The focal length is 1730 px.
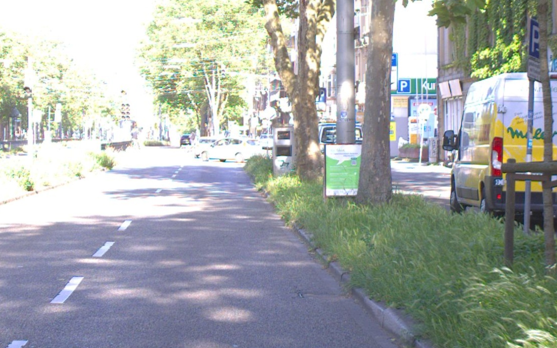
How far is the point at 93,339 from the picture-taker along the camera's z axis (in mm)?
12588

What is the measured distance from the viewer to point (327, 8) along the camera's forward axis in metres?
42.3

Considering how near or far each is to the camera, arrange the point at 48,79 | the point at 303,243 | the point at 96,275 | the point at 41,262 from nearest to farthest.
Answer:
the point at 96,275 → the point at 41,262 → the point at 303,243 → the point at 48,79

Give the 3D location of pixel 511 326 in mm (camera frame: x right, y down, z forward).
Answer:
(1329, 861, 9951)

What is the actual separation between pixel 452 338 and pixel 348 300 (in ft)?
15.3

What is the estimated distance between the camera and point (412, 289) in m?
13.9

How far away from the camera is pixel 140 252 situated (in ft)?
71.7

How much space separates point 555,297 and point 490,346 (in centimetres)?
81

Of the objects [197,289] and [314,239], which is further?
[314,239]

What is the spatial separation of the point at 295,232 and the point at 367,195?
2618 millimetres

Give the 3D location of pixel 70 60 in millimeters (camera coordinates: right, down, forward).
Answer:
(-6654, -3605, 55192)

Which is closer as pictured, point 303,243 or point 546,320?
point 546,320

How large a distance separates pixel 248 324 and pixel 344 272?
223 inches

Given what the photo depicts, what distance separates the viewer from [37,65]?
54.2m

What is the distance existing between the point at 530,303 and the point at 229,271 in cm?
797

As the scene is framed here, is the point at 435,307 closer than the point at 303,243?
Yes

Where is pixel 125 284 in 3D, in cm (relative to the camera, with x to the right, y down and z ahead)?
(-154, 111, 1741)

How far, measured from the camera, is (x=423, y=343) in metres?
12.3

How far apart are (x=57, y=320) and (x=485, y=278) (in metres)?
3.42

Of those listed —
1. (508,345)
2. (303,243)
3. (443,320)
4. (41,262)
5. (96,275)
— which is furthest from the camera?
(303,243)

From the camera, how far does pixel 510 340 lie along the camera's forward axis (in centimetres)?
970

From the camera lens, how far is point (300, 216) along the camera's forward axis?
30719mm

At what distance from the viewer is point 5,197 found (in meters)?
34.2
